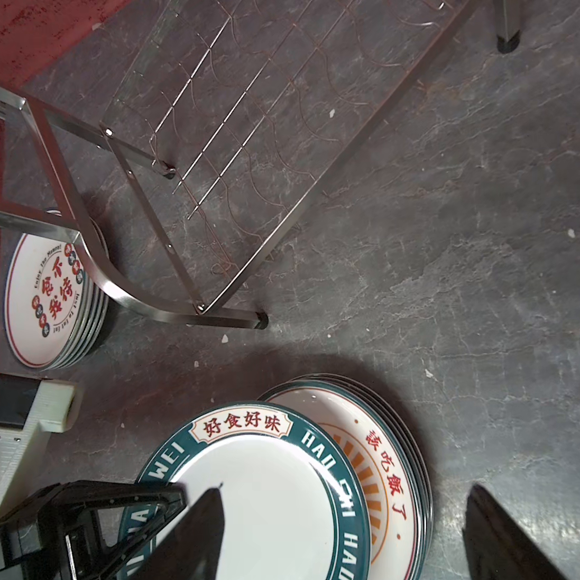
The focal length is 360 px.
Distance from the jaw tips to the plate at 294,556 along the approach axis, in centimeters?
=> Approx. 9.5 centimeters.
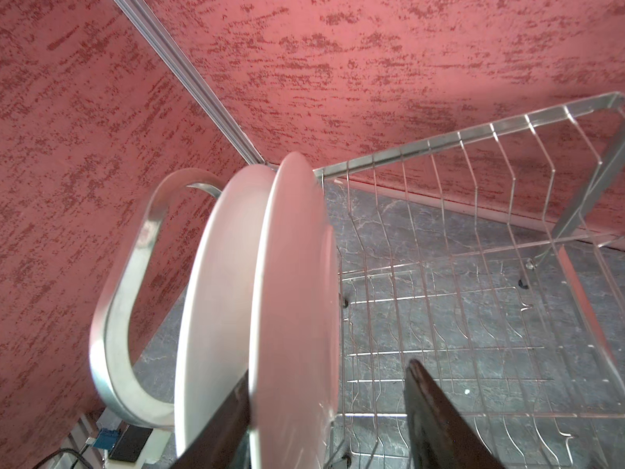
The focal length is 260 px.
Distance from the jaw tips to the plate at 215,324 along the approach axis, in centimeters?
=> Approx. 0.6 centimeters.
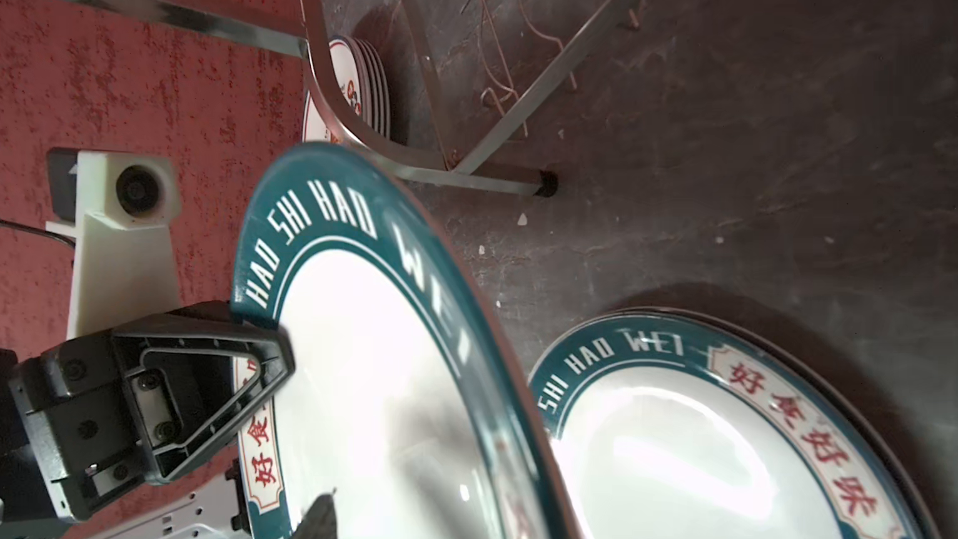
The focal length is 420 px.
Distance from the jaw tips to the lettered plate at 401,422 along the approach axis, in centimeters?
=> Approx. 2.6 centimeters.
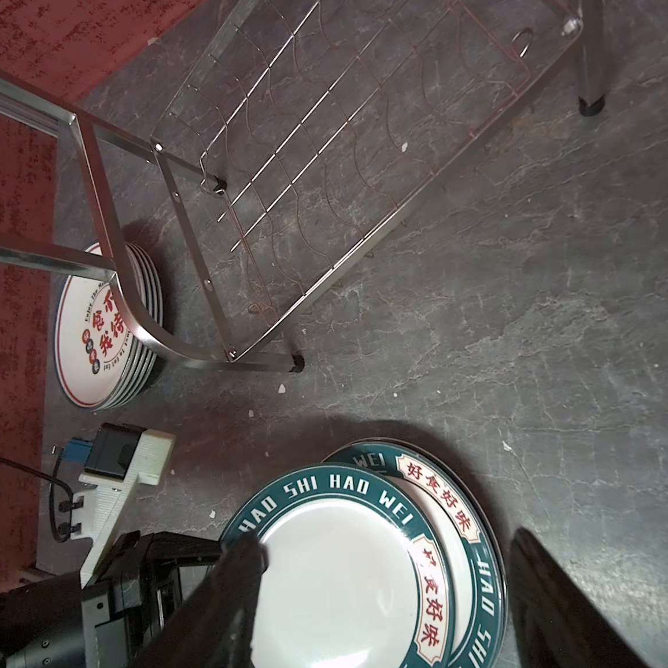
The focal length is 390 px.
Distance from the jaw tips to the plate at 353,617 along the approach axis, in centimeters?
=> Approx. 11.7 centimeters.
